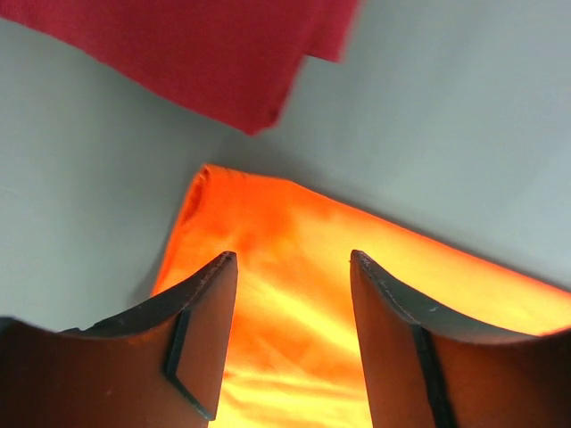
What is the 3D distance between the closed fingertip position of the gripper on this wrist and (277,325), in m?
0.062

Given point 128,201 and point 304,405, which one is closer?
point 128,201

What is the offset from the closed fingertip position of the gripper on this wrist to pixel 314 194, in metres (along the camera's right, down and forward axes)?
(0.011, -0.029, 0.016)

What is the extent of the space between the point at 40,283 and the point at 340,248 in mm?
146

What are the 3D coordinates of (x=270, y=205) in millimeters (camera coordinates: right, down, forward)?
(-9, -4, 162)

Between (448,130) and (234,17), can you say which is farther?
(448,130)

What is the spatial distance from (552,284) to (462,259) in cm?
9.1

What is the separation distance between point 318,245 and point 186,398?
0.106 m

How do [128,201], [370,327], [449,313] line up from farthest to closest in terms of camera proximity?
[128,201] > [370,327] > [449,313]

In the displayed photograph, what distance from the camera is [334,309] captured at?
0.196 metres

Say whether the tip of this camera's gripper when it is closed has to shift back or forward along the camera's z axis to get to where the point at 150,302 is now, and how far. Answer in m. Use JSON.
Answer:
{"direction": "back", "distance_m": 0.059}

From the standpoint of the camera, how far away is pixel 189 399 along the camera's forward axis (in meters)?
0.085

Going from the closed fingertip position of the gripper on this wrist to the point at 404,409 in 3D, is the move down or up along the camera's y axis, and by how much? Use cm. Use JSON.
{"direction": "down", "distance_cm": 2.4}

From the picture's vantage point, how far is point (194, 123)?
14.2 cm

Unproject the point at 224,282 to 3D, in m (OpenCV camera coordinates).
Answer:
(-0.023, 0.024, 0.123)

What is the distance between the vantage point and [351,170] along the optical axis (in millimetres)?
167

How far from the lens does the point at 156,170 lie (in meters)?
0.148

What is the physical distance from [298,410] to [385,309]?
188 millimetres

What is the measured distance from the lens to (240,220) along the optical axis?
6.40 inches

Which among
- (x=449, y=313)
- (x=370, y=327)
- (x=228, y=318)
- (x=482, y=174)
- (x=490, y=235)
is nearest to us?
(x=449, y=313)

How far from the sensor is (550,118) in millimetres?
176

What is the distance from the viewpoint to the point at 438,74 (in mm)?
153

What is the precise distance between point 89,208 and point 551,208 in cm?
24.9

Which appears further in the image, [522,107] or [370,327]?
[522,107]

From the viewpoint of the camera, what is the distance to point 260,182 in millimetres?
157

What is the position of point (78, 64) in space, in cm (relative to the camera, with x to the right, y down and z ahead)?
(-7.7, -5.4, 12.4)

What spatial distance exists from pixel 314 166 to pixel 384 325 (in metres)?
0.088
